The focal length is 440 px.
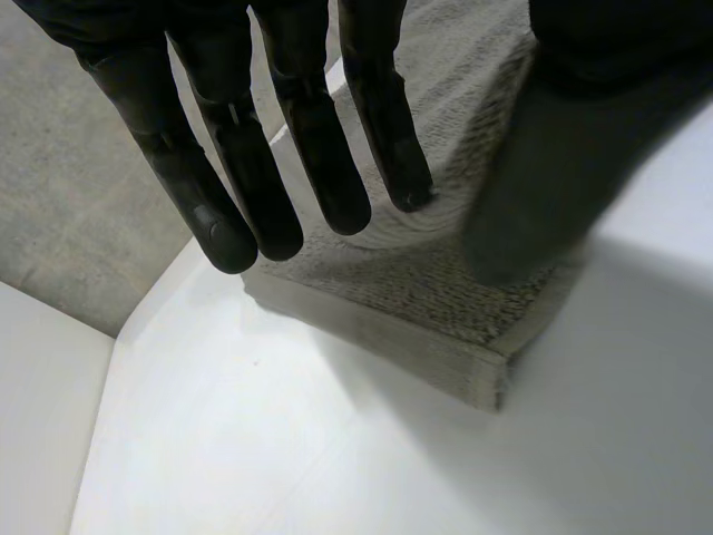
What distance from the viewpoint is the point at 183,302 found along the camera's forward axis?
0.458m

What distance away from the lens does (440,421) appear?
138 millimetres

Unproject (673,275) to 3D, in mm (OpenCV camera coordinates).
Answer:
(82, 1, 112)

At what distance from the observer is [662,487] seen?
0.092 m

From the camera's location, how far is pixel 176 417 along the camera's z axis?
11.63 inches

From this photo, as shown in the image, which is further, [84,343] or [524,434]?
[84,343]

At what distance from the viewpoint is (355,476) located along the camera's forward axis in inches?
5.90

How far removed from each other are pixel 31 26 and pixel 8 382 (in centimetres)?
40.8

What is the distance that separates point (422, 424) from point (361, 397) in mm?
34

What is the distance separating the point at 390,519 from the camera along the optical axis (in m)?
0.131

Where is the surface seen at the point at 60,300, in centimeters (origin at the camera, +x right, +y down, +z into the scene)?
(-42.0, 4.1, 61.4)

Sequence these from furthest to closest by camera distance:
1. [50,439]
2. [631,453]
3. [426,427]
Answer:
[50,439]
[426,427]
[631,453]

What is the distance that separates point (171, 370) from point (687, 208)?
14.12 inches

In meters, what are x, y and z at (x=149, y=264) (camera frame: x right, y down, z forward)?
(-0.306, -0.010, 0.642)

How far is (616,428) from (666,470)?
0.012 meters

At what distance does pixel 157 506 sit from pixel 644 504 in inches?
9.61

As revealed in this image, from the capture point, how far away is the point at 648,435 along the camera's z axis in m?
0.097

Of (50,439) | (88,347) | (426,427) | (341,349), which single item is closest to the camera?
(426,427)

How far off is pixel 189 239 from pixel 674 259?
2.079 feet

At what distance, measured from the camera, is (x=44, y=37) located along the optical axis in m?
0.516

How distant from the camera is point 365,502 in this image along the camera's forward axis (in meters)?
0.141

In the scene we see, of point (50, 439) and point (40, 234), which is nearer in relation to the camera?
point (50, 439)

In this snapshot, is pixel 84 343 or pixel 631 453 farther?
pixel 84 343
